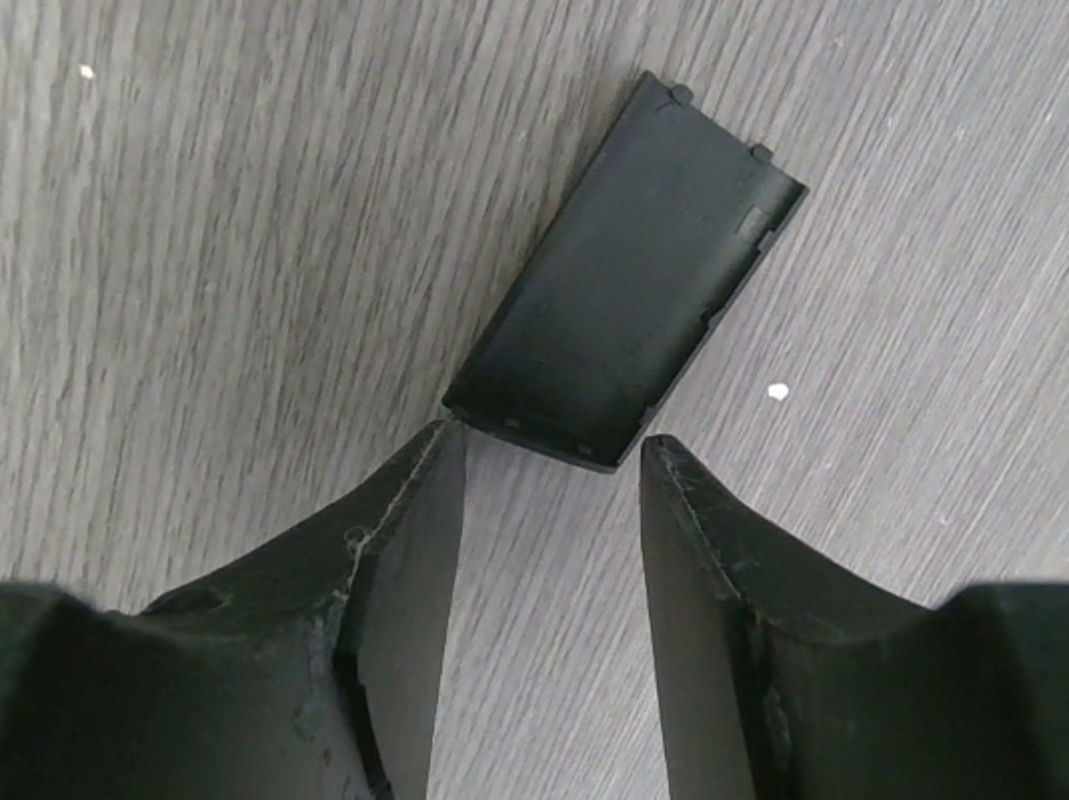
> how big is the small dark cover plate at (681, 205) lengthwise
Roughly 6.4 centimeters.
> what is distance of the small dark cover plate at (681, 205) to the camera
Somewhere near 14.5 centimeters.
